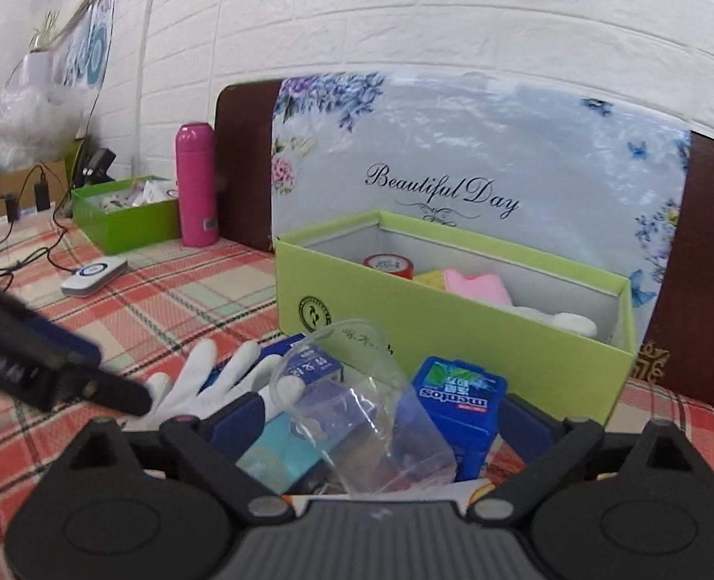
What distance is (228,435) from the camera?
3.93 inches

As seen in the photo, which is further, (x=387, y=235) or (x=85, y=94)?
(x=85, y=94)

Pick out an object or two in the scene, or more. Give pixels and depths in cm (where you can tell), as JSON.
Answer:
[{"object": "red tape roll", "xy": [390, 265]}, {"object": "teal box", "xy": [279, 454], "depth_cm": 17.7}, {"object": "clear plastic cup", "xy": [362, 408]}, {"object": "open light-green box", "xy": [430, 331], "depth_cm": 24.4}]

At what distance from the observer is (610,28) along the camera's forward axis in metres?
0.241

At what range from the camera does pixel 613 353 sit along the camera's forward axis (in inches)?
6.87

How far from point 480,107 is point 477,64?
0.193ft

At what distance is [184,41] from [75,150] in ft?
2.101

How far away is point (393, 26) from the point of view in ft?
1.211

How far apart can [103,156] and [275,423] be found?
832 millimetres

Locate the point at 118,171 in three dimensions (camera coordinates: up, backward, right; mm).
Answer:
(330, -880, -664)

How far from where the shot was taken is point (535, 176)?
0.316 m

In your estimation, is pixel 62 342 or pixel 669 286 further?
pixel 669 286

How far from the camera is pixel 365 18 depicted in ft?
1.264

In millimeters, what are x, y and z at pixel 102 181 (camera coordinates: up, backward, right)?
(249, -712, -584)

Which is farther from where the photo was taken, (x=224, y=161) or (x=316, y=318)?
(x=224, y=161)

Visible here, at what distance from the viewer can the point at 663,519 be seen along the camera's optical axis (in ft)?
0.127

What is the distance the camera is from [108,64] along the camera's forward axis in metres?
0.826

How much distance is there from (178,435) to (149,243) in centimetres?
57.7
